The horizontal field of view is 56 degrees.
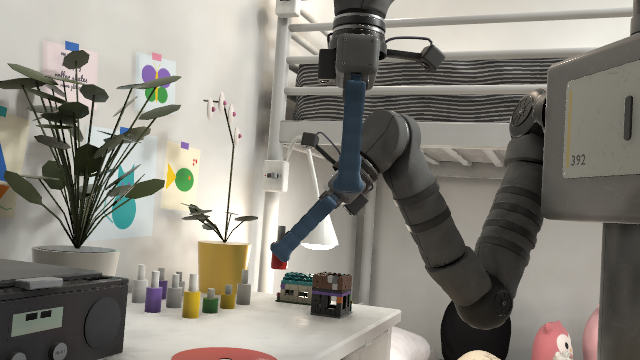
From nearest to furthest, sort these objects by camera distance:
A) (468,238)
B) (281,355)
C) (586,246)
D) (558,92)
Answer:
(281,355)
(558,92)
(586,246)
(468,238)

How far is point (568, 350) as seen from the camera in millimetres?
1880

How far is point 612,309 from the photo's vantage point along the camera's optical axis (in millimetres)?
895

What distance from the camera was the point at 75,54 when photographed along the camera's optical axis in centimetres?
92.4

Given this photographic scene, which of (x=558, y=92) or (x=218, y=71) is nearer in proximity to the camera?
(x=558, y=92)

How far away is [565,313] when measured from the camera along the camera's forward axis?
2.211m

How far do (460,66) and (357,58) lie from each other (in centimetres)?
87.1

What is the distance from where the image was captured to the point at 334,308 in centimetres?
106.1

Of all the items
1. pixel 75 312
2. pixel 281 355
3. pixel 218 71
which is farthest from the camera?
pixel 218 71

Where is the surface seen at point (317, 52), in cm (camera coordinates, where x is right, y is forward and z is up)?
(-0.8, 182.6, 38.6)

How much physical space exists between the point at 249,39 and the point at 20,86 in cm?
80.4

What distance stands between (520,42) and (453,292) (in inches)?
63.49

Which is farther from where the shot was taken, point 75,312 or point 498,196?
point 498,196

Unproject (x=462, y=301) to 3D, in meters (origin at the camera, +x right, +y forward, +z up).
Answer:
(0.239, 1.011, -0.204)

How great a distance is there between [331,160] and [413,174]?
0.133 m

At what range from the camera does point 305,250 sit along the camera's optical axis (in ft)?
6.544

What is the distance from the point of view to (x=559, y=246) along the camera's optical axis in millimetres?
2235

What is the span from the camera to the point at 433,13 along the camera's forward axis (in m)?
2.469

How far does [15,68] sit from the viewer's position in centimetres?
81.3

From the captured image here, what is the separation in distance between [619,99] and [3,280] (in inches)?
32.18

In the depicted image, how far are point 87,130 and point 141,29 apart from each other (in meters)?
0.245

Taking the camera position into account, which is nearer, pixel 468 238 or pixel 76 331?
pixel 76 331

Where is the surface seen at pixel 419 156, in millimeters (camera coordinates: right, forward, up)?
(159, 965, 38)
